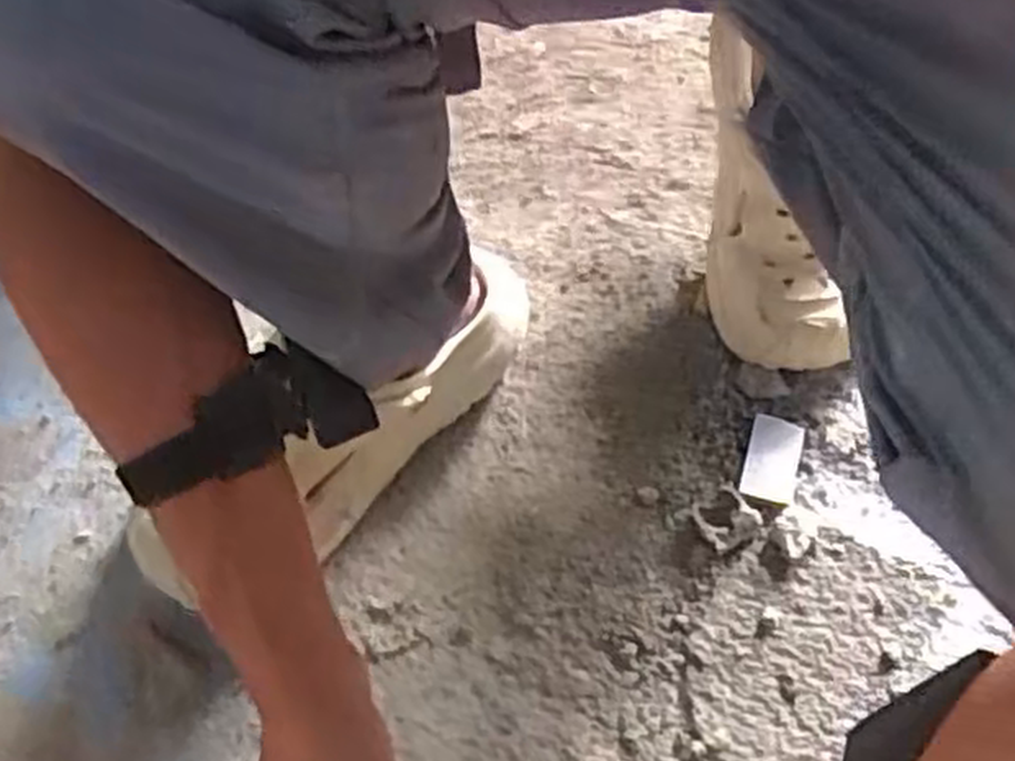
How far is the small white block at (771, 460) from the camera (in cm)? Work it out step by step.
Opposite edges: (782, 419), (762, 503)
Actual size ≈ 5.5 cm
Size in the image = √((782 − 762)² + (503 − 419)²) = 86 px
Focal length ≈ 1010 px
Depth = focal length × actual size / size in the image = 1010 × 5.5 / 86 = 64.6 cm
